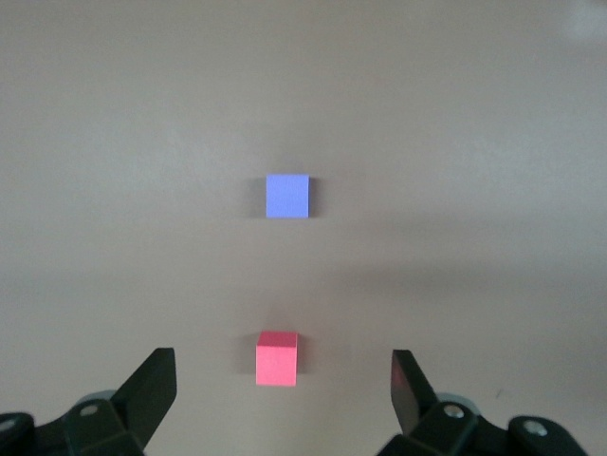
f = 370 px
I'd like to know the width of the pinkish-red cube near column 276, row 358. I need it in centimeters. No need to be exact. Format: JSON
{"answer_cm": 6}
Determine the distance from the pinkish-red cube near column 276, row 358 to the purple-blue cube near column 288, row 197. I need it in centimeters. No need to be exact. Format: JSON
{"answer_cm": 24}
